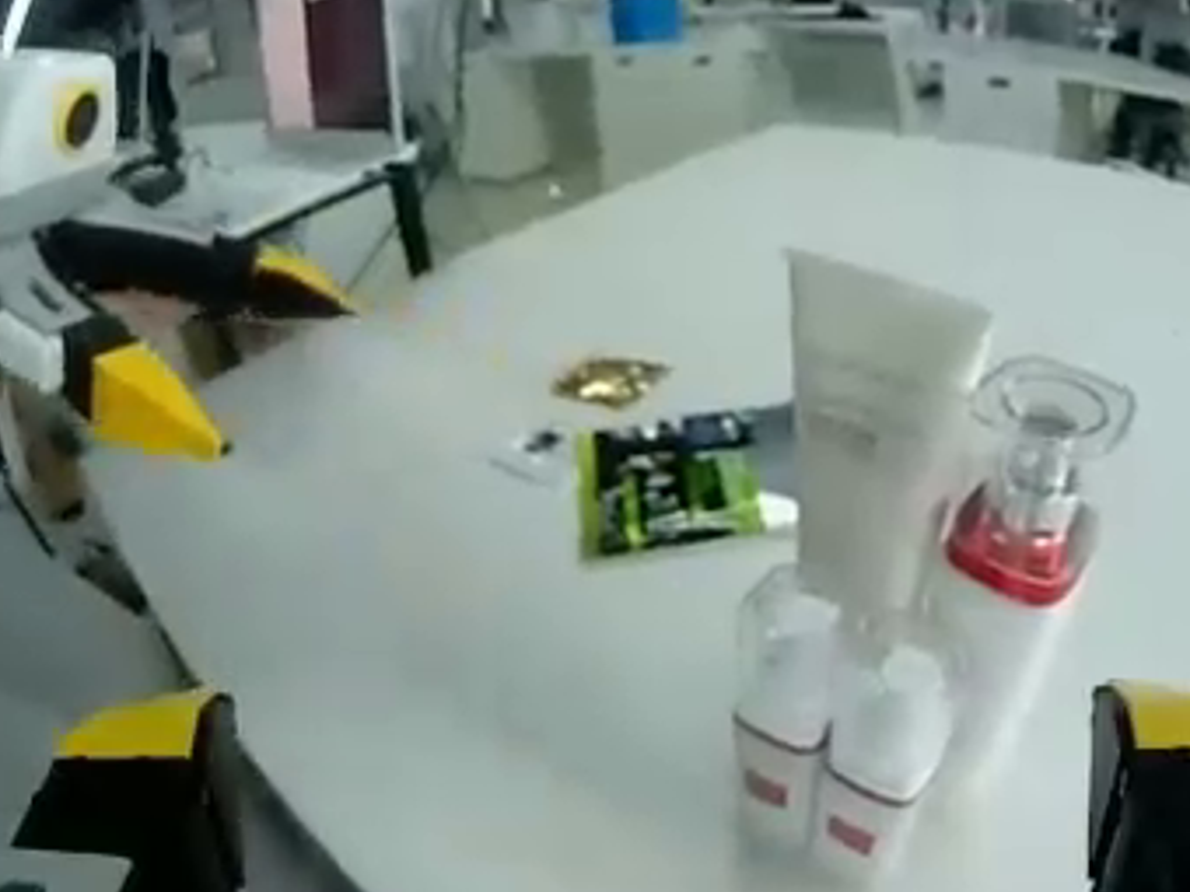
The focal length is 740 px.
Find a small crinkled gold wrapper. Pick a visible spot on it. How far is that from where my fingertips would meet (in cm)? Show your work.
Where the fingertips would meet: pixel (724, 677), depth ≈ 12.8 cm
Small crinkled gold wrapper: pixel (610, 386), depth ≈ 51.6 cm
Ahead = object depth - fingertip depth = 51.6 - 12.8 = 38.8 cm
Right of the fingertips ≈ -4.7 cm
Down from the fingertips ≈ -4.7 cm
Straight-line distance = sqrt(ahead^2 + right^2 + down^2) = sqrt(38.8^2 + (-4.7)^2 + (-4.7)^2) = 39.4 cm
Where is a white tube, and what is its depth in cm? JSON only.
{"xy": [890, 355], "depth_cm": 17.9}
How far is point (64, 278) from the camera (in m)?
0.20
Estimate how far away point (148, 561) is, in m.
0.38
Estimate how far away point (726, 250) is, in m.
0.73
